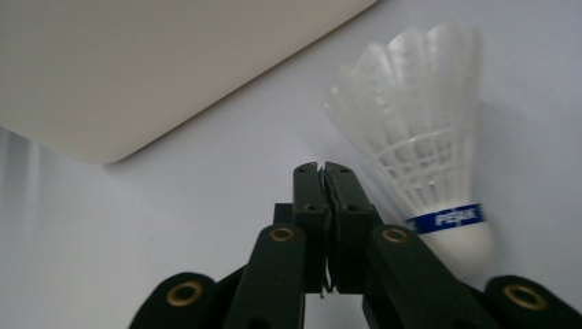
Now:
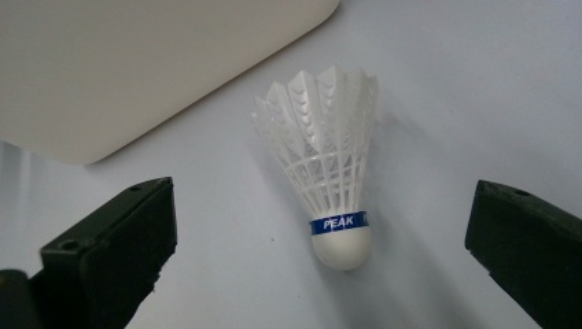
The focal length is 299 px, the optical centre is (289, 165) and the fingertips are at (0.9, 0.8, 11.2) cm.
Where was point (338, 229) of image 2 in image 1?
[453, 226]
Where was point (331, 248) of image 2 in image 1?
[450, 249]
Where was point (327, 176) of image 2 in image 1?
[438, 158]
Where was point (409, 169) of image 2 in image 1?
[511, 156]
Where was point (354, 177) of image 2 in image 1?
[467, 160]
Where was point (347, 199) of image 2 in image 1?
[461, 188]
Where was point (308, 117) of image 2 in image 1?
[414, 85]
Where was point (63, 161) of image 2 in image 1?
[81, 158]
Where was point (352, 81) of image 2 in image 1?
[465, 39]
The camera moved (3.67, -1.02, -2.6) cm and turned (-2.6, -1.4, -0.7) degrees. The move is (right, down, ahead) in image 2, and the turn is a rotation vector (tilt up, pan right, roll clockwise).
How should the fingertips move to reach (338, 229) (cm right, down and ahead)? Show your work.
In image 1: (453, 226)
Lens distortion: small
Without the rotation = (453, 226) rotated by (2.6, 1.4, 0.7) degrees = (461, 215)
Shift in x = 461 - 338 = 123 px
Pixels from centre = 461 - 289 = 172 px
Depth = (focal length · move right - pixels from centre · move ahead) / shift = (299 · 3.67 - 172 · (-2.6)) / 123 = (1097.33 - (-447.2)) / 123 = 1544.53 / 123 = 12.6 cm
Right of the camera = (x - centre x) · depth / focal length = (338 - 289) · 12.6 / 299 = 2.1 cm
Down from the camera = (y - centre y) · depth / focal length = (229 - 165) · 12.6 / 299 = 2.7 cm
From the fingertips = (right, down, depth) - fingertips = (2.1, 2.7, 12.6) - (0.9, 0.8, 11.2) = (1.2, 1.9, 1.4) cm
Between the fingers? no
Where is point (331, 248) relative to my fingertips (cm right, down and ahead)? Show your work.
In image 1: (450, 249)
Lens distortion: small
Without the rotation = (450, 249) rotated by (2.6, 1.4, 0.7) degrees = (457, 238)
Shift in x = 457 - 331 = 126 px
Pixels from centre = 457 - 289 = 168 px
Depth = (focal length · move right - pixels from centre · move ahead) / shift = (299 · 3.67 - 168 · (-2.6)) / 126 = (1097.33 - (-436.8)) / 126 = 1534.13 / 126 = 12.2 cm
Right of the camera = (x - centre x) · depth / focal length = (331 - 289) · 12.2 / 299 = 1.7 cm
Down from the camera = (y - centre y) · depth / focal length = (248 - 165) · 12.2 / 299 = 3.4 cm
From the fingertips = (right, down, depth) - fingertips = (1.7, 3.4, 12.2) - (0.9, 0.8, 11.2) = (0.8, 2.6, 1.0) cm
Between the fingers? no
